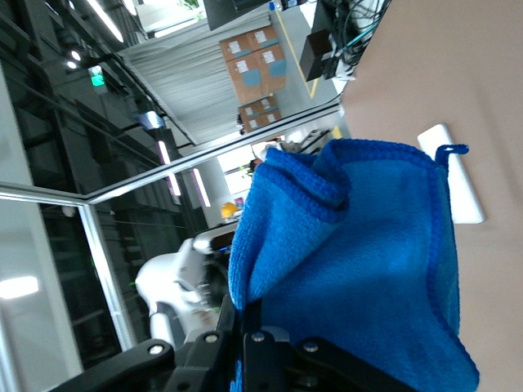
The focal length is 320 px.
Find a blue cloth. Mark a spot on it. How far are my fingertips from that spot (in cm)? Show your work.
Where the fingertips would meet: pixel (242, 312), depth ≈ 16.4 cm
Blue cloth: pixel (344, 245), depth ≈ 14.7 cm
Forward = object depth - fingertip depth = 14.7 - 16.4 = -1.7 cm
Right of the fingertips ≈ 4.8 cm
Down from the fingertips ≈ -3.7 cm
Total distance = √(forward² + right² + down²) = √((-1.7)² + 4.8² + (-3.7)²) = 6.3 cm
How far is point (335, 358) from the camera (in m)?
0.10
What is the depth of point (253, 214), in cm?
13.8
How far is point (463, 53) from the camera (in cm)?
58.5
